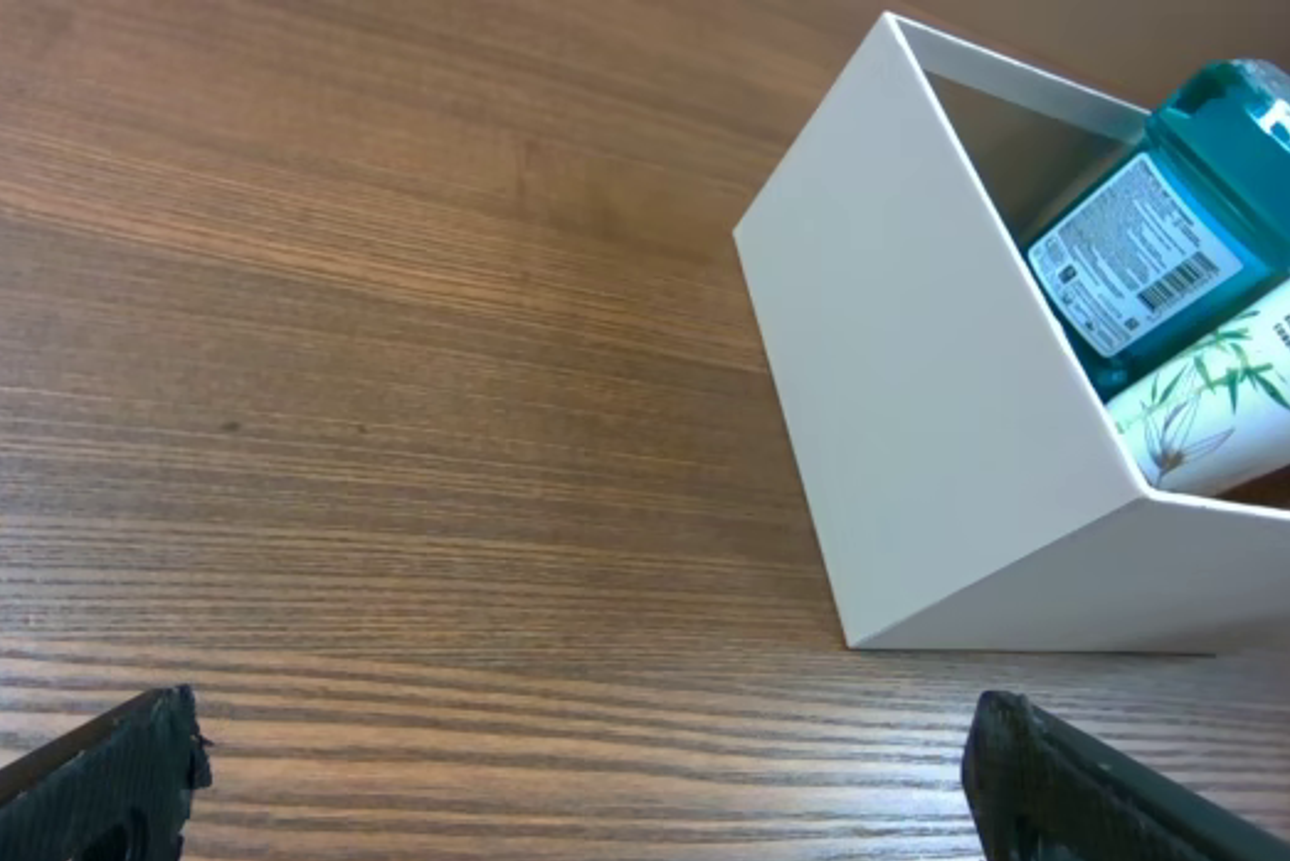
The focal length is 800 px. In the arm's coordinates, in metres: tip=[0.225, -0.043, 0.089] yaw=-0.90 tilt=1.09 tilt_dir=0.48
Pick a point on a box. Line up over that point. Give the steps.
Box: pixel (1005, 541)
Spot straight below the gripper: (416, 844)
Offset right in the picture ≈ 0.124 m
Offset up in the picture ≈ 0.066 m
Picture right, in the arm's axes = (cos(yaw), sin(yaw)) = (cos(-0.90), sin(-0.90)) = (0.622, -0.783)
Picture up, in the arm's axes = (-sin(yaw), cos(yaw)) = (0.783, 0.622)
Move = offset right * picture right + offset up * picture up = 0.124 * (0.622, -0.783) + 0.066 * (0.783, 0.622) = (0.129, -0.056) m
Goal = tip + move = (0.225, -0.043) + (0.129, -0.056) = (0.354, -0.099) m
Distance to move = sqrt(0.129^2 + (-0.056)^2) = 0.141 m
Lined up already (within 0.02 m)? 0.141 >= 0.02, so no
